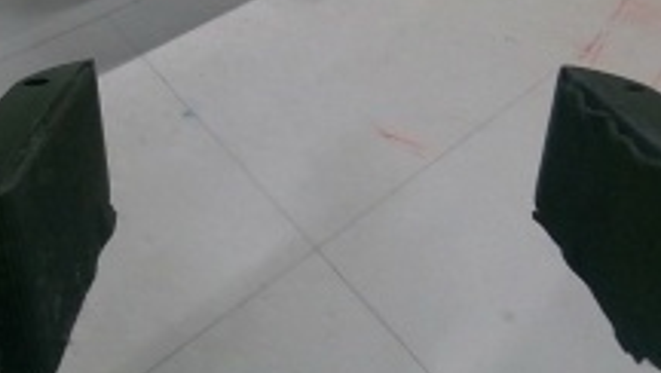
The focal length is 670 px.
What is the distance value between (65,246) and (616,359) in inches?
5.09

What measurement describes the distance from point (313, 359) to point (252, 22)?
0.335 feet

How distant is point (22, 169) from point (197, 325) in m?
0.075

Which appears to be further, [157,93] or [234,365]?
[157,93]

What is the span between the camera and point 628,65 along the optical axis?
219 mm

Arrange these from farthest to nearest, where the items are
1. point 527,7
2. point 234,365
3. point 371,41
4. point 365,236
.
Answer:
point 527,7 → point 371,41 → point 365,236 → point 234,365

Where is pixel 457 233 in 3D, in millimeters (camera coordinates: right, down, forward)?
(32, 12, 171)

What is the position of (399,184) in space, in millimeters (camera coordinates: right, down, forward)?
(18, 0, 175)

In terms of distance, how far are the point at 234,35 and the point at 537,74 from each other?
0.305ft

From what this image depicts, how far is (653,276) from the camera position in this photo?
0.085 m

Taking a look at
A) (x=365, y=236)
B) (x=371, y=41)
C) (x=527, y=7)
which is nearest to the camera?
(x=365, y=236)

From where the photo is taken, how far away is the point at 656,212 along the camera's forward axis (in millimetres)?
84

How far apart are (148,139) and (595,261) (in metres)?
0.112

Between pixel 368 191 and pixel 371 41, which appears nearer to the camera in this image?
pixel 368 191

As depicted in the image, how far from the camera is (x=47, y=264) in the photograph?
0.082 meters

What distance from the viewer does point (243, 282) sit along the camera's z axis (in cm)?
15.2

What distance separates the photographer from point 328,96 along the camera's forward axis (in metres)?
0.187

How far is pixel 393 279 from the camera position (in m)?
0.160

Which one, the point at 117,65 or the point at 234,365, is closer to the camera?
the point at 234,365

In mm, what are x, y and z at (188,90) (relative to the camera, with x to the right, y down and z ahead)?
(-39, -26, 179)

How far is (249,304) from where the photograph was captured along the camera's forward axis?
150 mm

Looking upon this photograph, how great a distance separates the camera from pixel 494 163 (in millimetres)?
185
